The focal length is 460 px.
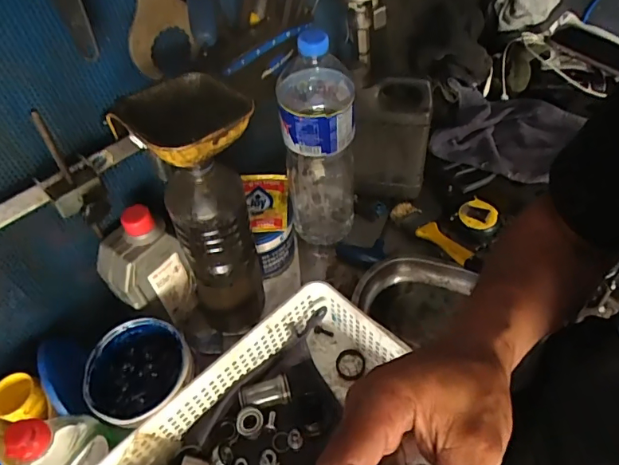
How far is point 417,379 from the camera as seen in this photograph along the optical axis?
0.235 meters

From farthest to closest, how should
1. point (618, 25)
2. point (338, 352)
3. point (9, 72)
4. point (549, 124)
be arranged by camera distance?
1. point (618, 25)
2. point (549, 124)
3. point (338, 352)
4. point (9, 72)

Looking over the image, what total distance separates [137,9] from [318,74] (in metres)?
0.208

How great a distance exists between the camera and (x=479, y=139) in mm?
650

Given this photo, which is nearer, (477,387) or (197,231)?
(477,387)

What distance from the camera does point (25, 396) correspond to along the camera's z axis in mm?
484

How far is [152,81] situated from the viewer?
452 mm

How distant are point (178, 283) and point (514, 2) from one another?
0.694 metres

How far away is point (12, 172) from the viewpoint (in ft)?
1.347

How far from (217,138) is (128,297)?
242mm

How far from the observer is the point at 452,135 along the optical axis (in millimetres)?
657

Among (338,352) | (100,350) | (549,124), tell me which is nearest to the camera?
(100,350)

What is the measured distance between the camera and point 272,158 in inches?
27.23

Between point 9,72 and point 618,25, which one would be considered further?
point 618,25

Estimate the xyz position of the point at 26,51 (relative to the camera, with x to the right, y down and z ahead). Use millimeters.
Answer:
(-231, -149, 375)

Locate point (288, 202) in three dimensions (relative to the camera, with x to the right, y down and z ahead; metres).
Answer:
(-0.026, -0.039, 0.600)

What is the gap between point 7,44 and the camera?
1.192ft

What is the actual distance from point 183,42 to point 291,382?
379 millimetres

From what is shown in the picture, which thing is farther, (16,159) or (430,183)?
(430,183)

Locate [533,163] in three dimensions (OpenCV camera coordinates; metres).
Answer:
(0.305, -0.094, 0.615)

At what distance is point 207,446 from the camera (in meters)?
0.503

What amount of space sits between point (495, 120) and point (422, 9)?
19.8cm

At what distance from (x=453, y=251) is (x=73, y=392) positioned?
1.552 ft
